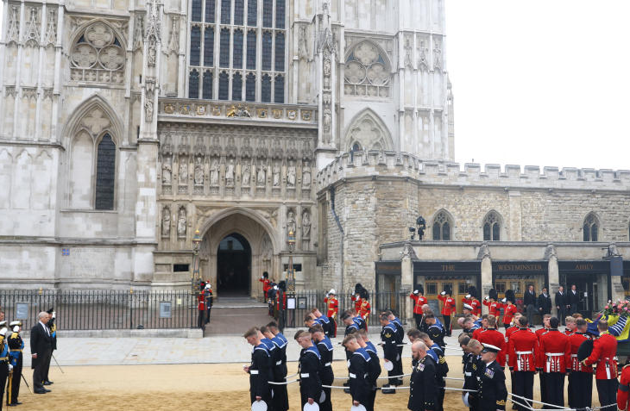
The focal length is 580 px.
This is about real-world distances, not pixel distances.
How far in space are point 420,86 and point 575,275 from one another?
532 inches

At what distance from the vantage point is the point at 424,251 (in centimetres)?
2099

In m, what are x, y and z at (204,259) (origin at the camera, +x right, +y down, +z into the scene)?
(-5.67, 2.79, 30.04)

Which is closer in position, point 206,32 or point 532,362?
point 532,362

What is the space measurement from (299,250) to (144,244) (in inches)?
289

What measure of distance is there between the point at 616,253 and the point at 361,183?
1004 centimetres

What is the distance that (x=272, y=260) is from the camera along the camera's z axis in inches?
1166

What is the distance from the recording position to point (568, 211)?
25783 mm

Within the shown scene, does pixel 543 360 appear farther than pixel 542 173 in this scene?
No

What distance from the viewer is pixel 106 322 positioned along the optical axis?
69.1 ft

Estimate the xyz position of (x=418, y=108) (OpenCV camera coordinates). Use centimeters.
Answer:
(553, -513, 3090)

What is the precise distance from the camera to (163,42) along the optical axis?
2989 cm

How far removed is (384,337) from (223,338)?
8.06 metres

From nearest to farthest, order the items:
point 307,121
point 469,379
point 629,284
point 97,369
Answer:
1. point 469,379
2. point 97,369
3. point 629,284
4. point 307,121

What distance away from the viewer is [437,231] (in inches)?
991

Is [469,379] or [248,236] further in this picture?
[248,236]

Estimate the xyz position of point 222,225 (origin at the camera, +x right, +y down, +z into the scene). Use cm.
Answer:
(-477, 102, 3018)

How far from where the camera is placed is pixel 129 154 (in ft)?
96.5

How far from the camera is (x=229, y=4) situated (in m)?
32.1

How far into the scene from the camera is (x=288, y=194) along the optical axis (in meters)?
29.3

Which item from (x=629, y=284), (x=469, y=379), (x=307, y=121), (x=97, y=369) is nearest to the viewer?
(x=469, y=379)

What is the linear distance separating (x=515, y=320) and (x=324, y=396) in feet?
11.8

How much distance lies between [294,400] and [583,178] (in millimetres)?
20543
